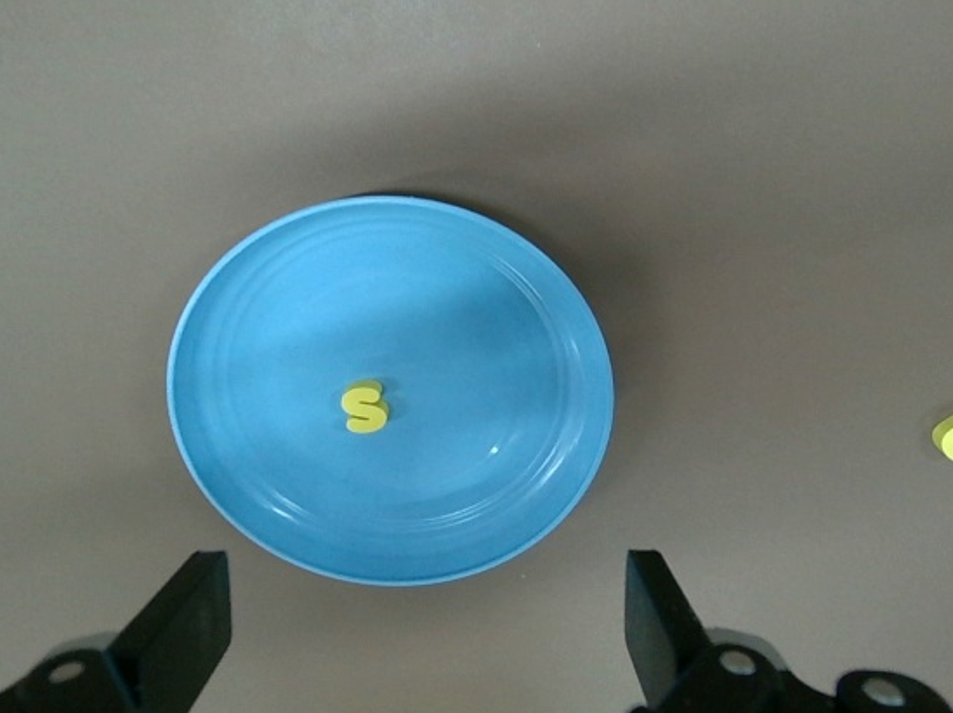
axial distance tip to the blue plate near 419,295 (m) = 0.14
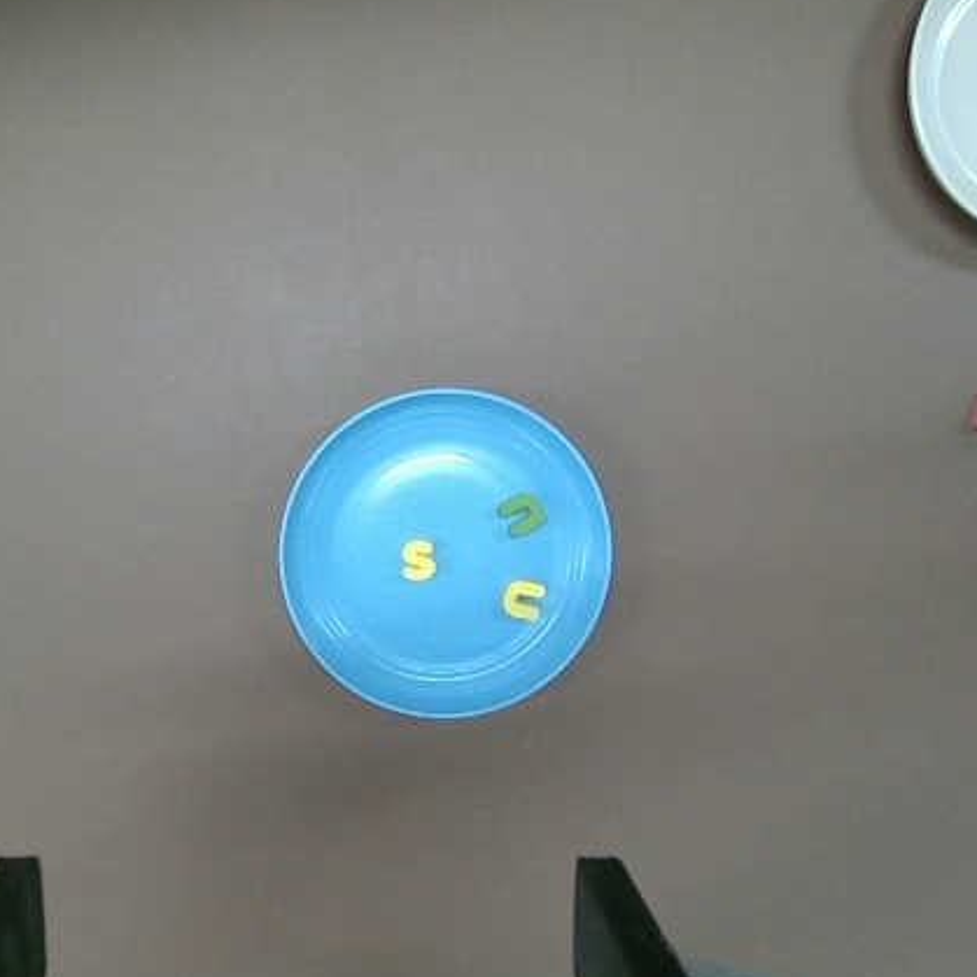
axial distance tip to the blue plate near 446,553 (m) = 0.39
